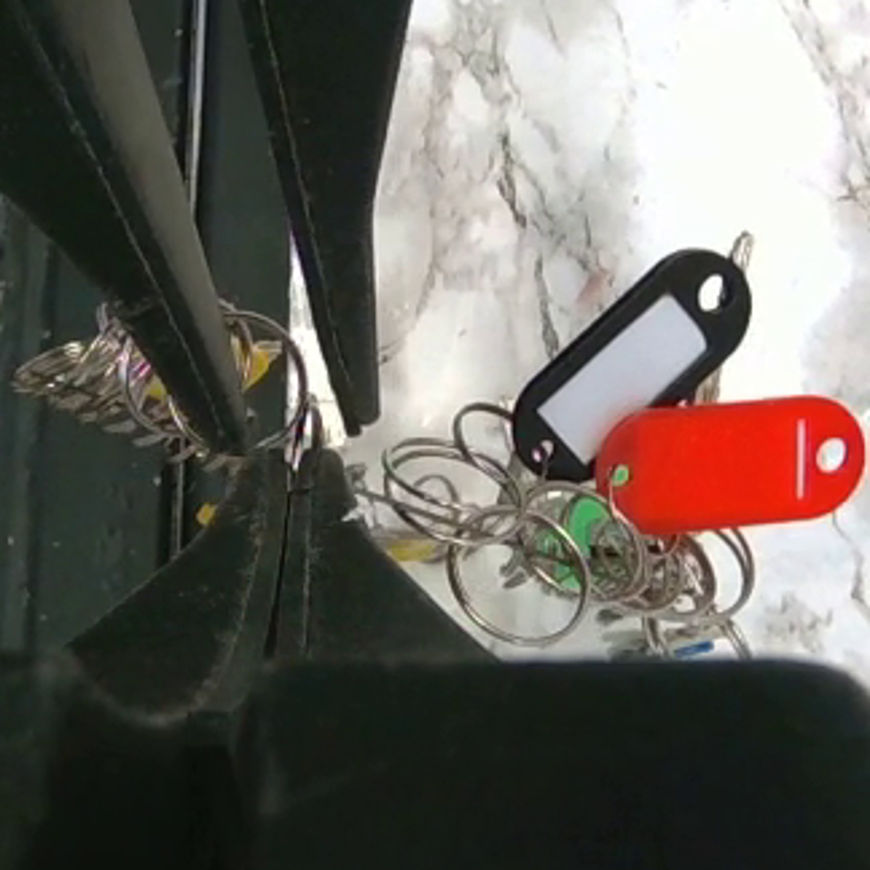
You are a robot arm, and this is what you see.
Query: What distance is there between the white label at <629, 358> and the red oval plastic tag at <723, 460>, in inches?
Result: 1 in
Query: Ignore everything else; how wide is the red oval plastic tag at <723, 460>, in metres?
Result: 0.02 m
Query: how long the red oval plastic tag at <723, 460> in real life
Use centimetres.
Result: 5 cm
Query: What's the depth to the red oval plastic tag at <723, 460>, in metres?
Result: 0.17 m
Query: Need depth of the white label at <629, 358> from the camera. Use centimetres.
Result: 18 cm
